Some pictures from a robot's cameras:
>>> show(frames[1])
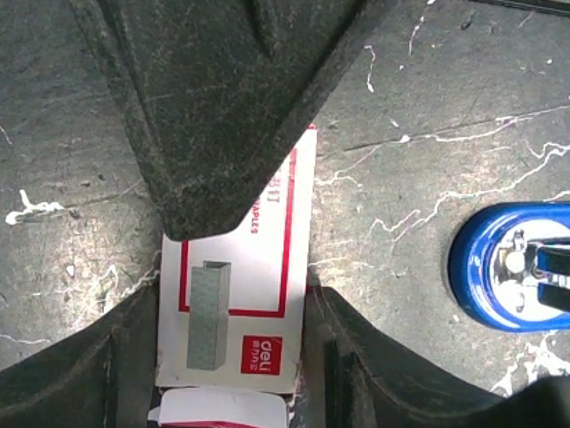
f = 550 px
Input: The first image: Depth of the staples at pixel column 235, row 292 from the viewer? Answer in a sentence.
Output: In camera coordinates, the staples at pixel column 235, row 292 have a depth of 0.137 m.
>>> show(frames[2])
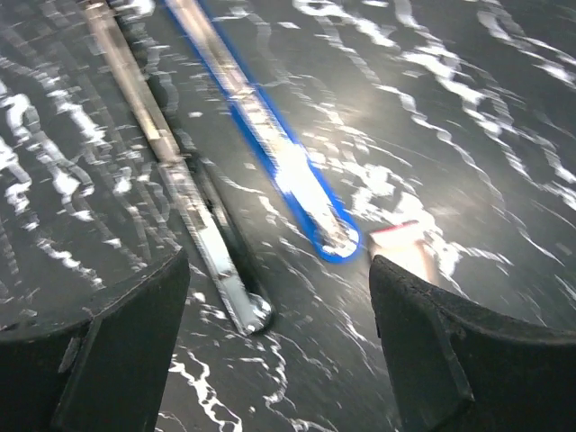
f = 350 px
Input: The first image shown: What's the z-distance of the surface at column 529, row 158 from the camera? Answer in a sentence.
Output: The camera is separated from the surface at column 529, row 158 by 0.162 m.
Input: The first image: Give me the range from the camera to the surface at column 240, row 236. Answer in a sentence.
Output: The camera is separated from the surface at column 240, row 236 by 0.136 m.
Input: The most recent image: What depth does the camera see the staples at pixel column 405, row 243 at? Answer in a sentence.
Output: The staples at pixel column 405, row 243 are at a depth of 0.277 m.
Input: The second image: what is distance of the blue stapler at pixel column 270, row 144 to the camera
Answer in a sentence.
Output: The camera sees the blue stapler at pixel column 270, row 144 at a depth of 0.254 m.
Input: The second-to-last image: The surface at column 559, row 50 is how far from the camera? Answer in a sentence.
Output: The estimated depth of the surface at column 559, row 50 from the camera is 0.163 m.
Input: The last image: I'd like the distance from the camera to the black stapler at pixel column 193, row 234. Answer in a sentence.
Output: Measured from the camera, the black stapler at pixel column 193, row 234 is 0.256 m away.
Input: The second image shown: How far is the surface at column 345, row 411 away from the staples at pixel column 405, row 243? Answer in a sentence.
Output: As the crow flies, the surface at column 345, row 411 to the staples at pixel column 405, row 243 is 0.145 m.
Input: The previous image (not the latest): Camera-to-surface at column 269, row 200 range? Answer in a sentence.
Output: The surface at column 269, row 200 appears at a camera distance of 0.137 m.
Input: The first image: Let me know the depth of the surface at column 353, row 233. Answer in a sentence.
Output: The scene depth at the surface at column 353, row 233 is 0.157 m.
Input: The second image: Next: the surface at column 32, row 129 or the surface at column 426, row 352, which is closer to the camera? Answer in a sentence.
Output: Between the surface at column 32, row 129 and the surface at column 426, row 352, the one closer to the camera is the surface at column 426, row 352.
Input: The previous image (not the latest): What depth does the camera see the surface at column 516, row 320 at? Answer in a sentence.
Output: The surface at column 516, row 320 sits 0.153 m from the camera.
